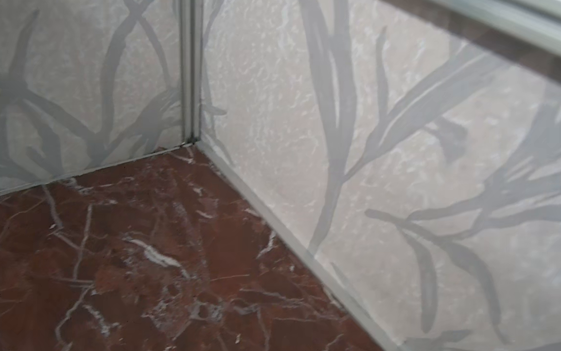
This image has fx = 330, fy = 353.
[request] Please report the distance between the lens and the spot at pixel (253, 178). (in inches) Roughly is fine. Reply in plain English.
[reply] That's 26 in.
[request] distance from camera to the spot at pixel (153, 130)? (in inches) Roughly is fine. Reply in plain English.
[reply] I'd estimate 29 in.
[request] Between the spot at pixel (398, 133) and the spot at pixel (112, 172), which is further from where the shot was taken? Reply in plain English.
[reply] The spot at pixel (112, 172) is deeper.
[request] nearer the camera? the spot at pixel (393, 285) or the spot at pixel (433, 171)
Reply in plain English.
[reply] The nearer one is the spot at pixel (433, 171).
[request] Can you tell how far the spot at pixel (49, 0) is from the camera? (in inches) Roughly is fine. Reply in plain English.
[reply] Its depth is about 20 in.
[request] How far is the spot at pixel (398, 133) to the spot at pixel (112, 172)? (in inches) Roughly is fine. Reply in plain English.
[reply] My estimate is 20 in.
